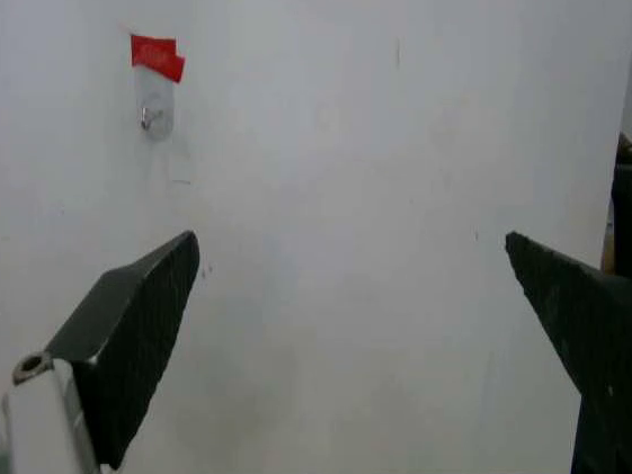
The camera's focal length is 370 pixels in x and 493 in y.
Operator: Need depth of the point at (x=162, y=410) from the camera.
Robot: About 47.0 centimetres.
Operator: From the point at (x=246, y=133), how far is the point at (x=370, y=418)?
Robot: About 30.4 centimetres.
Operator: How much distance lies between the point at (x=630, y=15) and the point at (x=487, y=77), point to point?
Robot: About 15.5 centimetres.
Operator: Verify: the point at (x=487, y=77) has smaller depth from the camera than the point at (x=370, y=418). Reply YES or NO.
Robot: YES.
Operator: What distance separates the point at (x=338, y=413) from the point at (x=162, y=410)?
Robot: About 22.8 centimetres.
